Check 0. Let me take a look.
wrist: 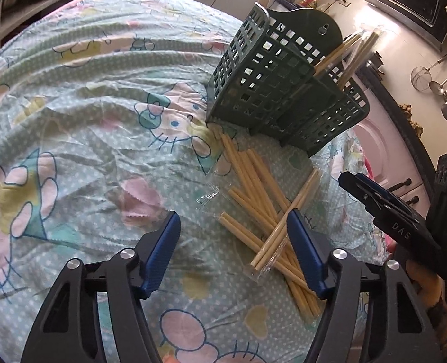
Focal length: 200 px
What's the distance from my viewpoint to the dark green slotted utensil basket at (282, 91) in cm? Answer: Roughly 17.3 centimeters.
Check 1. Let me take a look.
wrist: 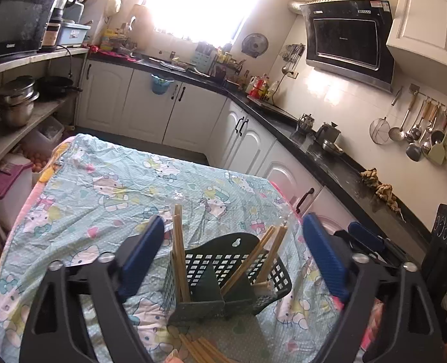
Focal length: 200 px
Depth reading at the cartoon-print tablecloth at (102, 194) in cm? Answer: Roughly 39.8 centimeters.
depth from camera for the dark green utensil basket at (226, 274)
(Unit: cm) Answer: Roughly 30.5 centimeters.
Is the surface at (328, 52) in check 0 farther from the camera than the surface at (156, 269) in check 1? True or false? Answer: False.
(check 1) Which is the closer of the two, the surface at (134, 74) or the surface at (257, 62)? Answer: The surface at (134, 74).
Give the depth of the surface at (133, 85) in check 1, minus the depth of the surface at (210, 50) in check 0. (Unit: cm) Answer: 102.2 centimeters.
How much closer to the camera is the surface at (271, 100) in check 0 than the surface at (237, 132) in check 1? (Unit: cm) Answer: 116.7 centimeters.
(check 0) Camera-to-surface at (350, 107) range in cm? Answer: Roughly 18.9 centimeters.
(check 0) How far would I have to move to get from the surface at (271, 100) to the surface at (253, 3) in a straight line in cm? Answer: Roughly 157.3 centimeters.
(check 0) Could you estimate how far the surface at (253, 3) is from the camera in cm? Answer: Roughly 106.5 centimeters.
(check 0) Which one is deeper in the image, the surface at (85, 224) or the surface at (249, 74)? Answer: The surface at (249, 74).
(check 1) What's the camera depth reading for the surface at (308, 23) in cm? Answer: Roughly 114.6 centimeters.
